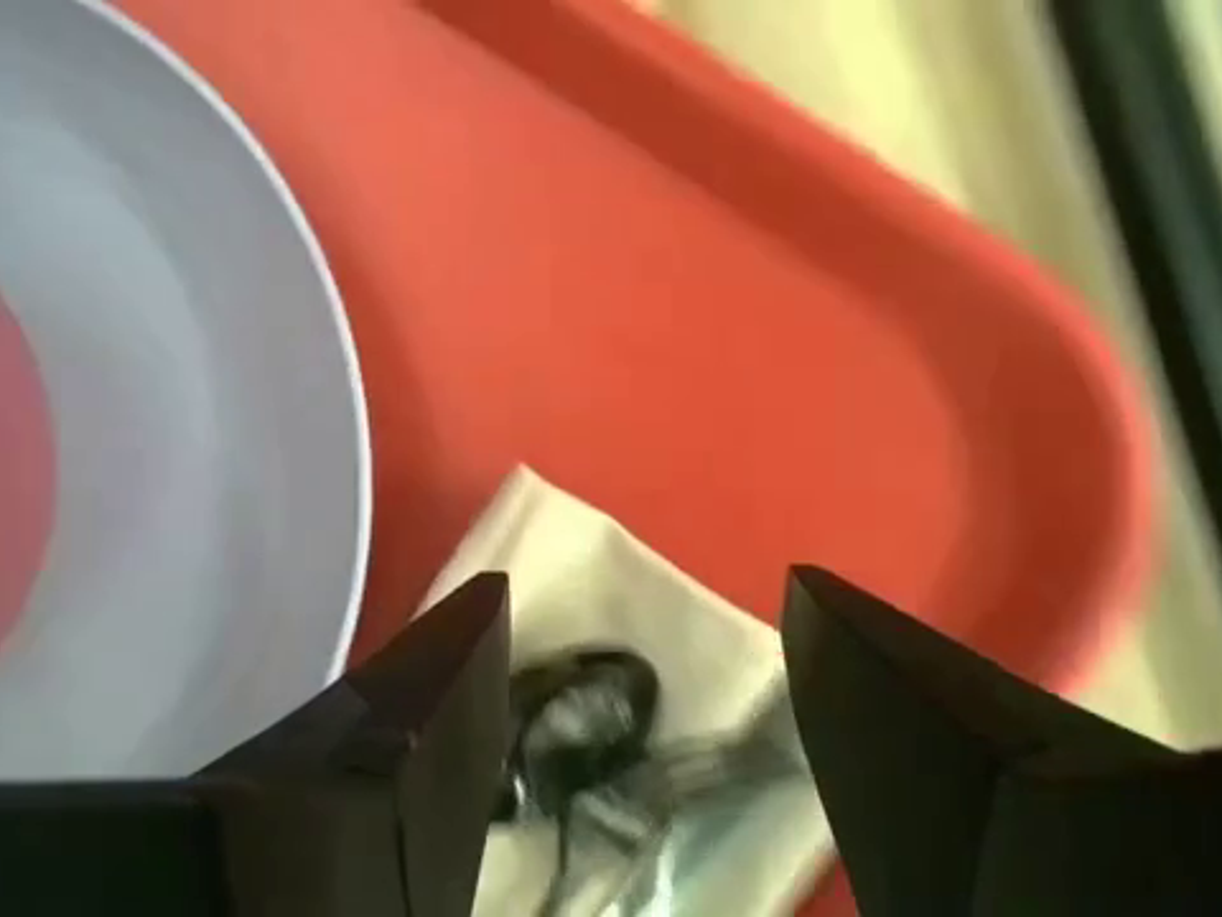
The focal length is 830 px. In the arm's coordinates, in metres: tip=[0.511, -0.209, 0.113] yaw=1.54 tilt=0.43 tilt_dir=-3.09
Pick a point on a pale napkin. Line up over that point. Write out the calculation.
Pale napkin: at (596, 594)
Going straight down, the gripper lands at: (627, 565)
Error right in the image ≈ -0.007 m
Error up in the image ≈ -0.006 m
Image right, in the arm's axes = (cos(yaw), sin(yaw)) = (cos(1.54), sin(1.54)) = (0.031, 1.000)
Image up, in the arm's axes = (-sin(yaw), cos(yaw)) = (-1.000, 0.031)
Move = error right · image right + error up · image up = -0.007 · (0.031, 1.000) + (-0.006) · (-1.000, 0.031) = (0.006, -0.007) m
Target = tip + move = (0.511, -0.209) + (0.006, -0.007) = (0.517, -0.216) m
Length of the move = √(0.006² + (-0.007)²) = 0.009 m
Lined up to begin with (within 0.02 m)? 0.009 < 0.02, so yes
